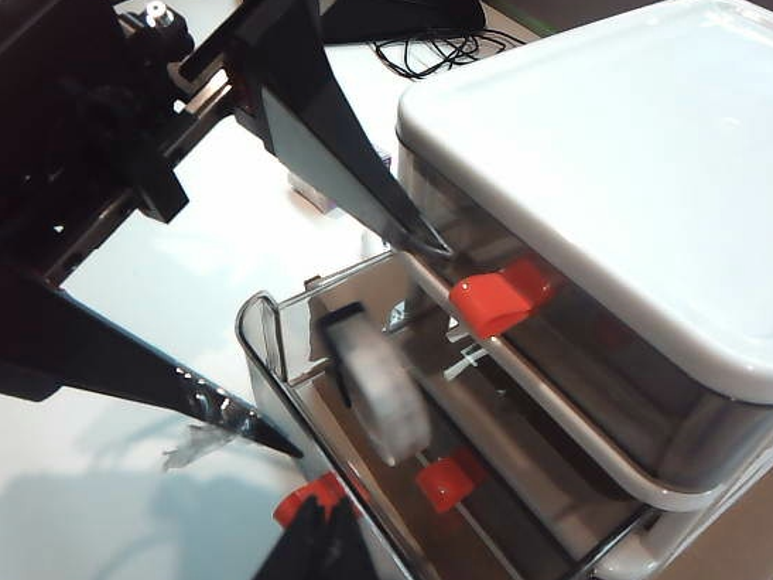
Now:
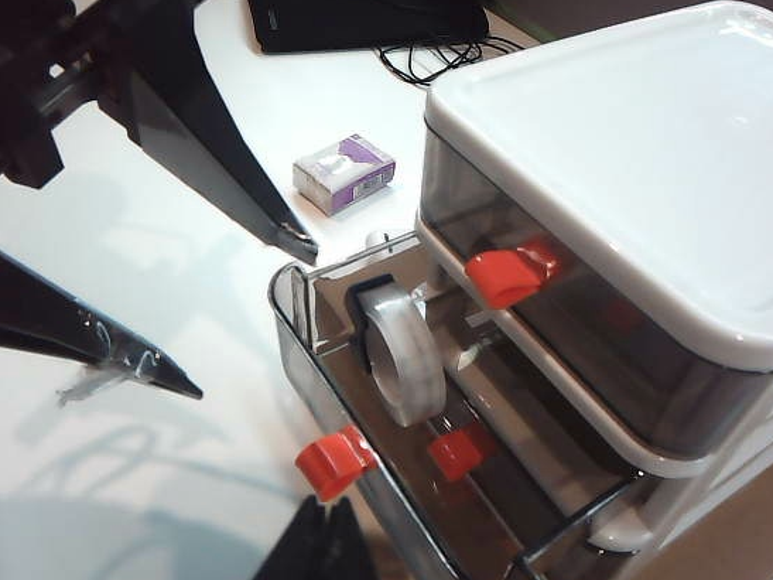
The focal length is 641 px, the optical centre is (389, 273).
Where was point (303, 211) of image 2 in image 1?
[296, 212]
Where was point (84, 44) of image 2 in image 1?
moved
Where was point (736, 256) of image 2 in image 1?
[745, 276]
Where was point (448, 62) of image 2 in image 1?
[444, 56]
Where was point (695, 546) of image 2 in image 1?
[701, 564]
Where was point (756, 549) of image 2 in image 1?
[763, 567]
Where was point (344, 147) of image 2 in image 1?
hidden
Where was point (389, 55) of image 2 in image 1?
[384, 50]
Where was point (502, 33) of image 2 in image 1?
[499, 26]
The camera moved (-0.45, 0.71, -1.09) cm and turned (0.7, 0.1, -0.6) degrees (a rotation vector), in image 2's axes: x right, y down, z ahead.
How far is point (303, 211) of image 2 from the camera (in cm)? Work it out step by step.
Match in image 1: (296, 212)
Lens distortion: small
Corrected for the turn = (296, 212) rotated by (-0.7, -0.1, 0.6) degrees = (296, 219)
Shift in y = 219 - 211 = 8 px, too small to triangulate
Depth by eye ≈ 54.8 cm
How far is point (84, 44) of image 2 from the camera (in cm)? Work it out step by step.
Match in image 1: it moved, so can't triangulate
Depth by eye ≈ 17.3 cm
